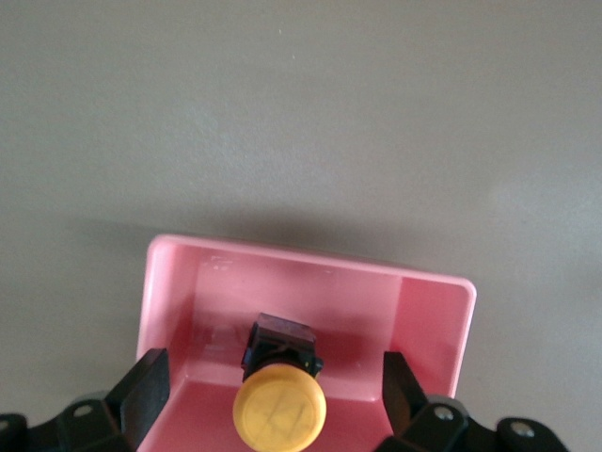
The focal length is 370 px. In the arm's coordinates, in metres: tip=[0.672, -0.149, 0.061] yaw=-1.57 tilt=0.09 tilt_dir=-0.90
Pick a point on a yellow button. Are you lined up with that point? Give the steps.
Yellow button: at (280, 402)
Going straight down, the gripper lands at: (279, 360)
Gap right in the image ≈ 0.000 m
Gap up in the image ≈ -0.012 m
Image right, in the arm's axes = (cos(yaw), sin(yaw)) = (cos(-1.57), sin(-1.57)) = (0.001, -1.000)
Image up, in the arm's axes = (-sin(yaw), cos(yaw)) = (1.000, 0.001)
Move = gap right * image right + gap up * image up = 0.000 * (0.001, -1.000) + (-0.012) * (1.000, 0.001) = (-0.012, 0.000) m
Target = tip + move = (0.672, -0.149) + (-0.012, 0.000) = (0.660, -0.149) m
Length of the move = sqrt((-0.012)^2 + 0.000^2) = 0.012 m
Lined up (within 0.02 m)? 0.012 < 0.02, so yes
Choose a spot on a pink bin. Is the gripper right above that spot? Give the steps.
Pink bin: at (208, 286)
Going straight down, the gripper lands at: (279, 360)
Gap right in the image ≈ -0.043 m
Gap up in the image ≈ 0.020 m
Image right, in the arm's axes = (cos(yaw), sin(yaw)) = (cos(-1.57), sin(-1.57)) = (0.001, -1.000)
Image up, in the arm's axes = (-sin(yaw), cos(yaw)) = (1.000, 0.001)
Move = gap right * image right + gap up * image up = -0.043 * (0.001, -1.000) + 0.020 * (1.000, 0.001) = (0.020, 0.043) m
Target = tip + move = (0.672, -0.149) + (0.020, 0.043) = (0.692, -0.106) m
Length of the move = sqrt(0.020^2 + 0.043^2) = 0.047 m
Lined up (within 0.02 m)? 0.047 >= 0.02, so no
